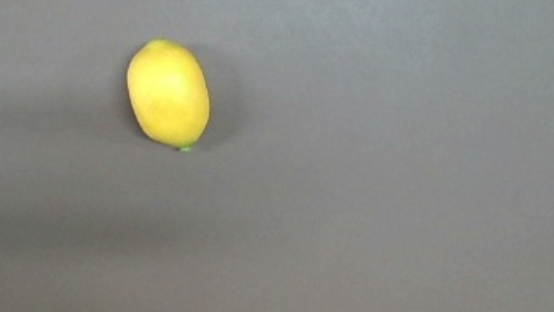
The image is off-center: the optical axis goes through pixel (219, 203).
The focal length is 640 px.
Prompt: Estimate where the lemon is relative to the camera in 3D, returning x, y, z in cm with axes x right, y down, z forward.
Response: (-4.1, -9.7, 49.2)

